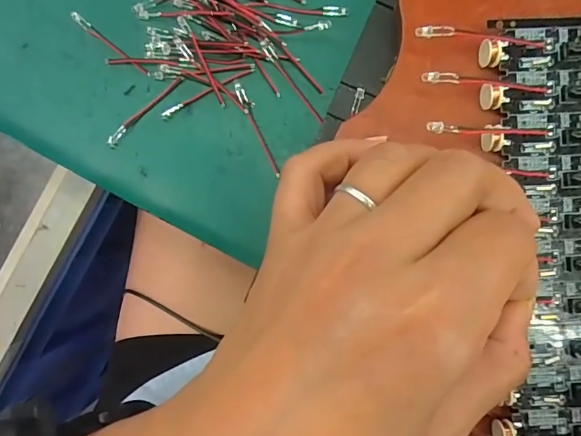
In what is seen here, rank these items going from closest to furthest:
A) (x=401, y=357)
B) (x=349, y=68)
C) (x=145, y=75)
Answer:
(x=401, y=357)
(x=349, y=68)
(x=145, y=75)

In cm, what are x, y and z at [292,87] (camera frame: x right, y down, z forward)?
(0.1, -6.2, 20.8)

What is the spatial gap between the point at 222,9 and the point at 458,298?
0.170 metres

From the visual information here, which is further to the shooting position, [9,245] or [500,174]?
[9,245]

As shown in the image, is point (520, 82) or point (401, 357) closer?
point (401, 357)

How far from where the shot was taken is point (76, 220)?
15.57 inches

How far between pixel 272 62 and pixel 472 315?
151 millimetres

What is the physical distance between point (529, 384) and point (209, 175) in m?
0.162

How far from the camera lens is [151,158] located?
21.4 centimetres

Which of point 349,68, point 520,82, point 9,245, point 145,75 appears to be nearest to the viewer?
point 520,82

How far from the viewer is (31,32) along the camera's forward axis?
0.219 meters

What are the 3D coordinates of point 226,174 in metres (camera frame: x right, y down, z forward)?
(-0.031, -0.021, 0.212)

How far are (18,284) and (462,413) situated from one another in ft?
1.315

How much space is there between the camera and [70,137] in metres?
0.215

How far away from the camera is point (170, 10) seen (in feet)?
0.693

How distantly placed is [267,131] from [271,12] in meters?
0.056

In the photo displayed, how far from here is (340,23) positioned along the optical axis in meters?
0.207

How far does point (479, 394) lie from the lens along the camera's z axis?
0.127m

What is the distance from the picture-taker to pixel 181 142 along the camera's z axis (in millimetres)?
214

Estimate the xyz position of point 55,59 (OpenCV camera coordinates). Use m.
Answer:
(-0.117, -0.079, 0.217)

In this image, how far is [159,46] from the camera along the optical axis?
8.34 inches

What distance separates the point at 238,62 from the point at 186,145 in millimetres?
47

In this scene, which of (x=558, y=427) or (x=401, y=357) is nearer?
(x=401, y=357)
